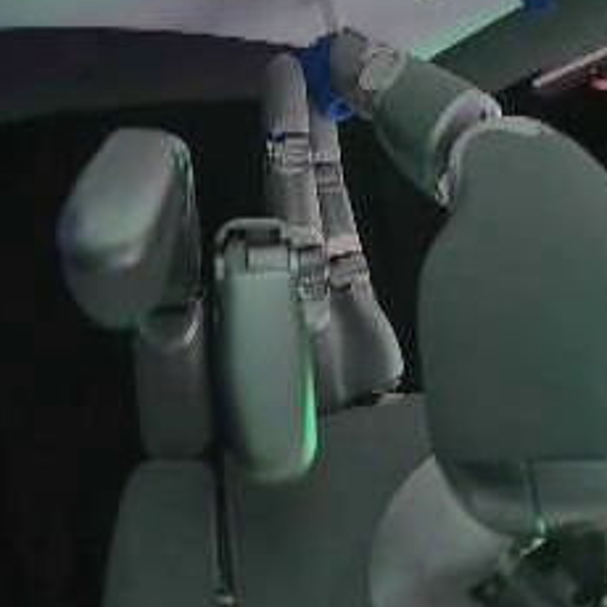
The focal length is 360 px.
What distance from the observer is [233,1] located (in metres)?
0.114

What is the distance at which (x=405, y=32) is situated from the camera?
0.619 feet

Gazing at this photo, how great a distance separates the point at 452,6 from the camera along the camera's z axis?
16.7cm

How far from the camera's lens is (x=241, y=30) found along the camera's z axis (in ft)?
0.446
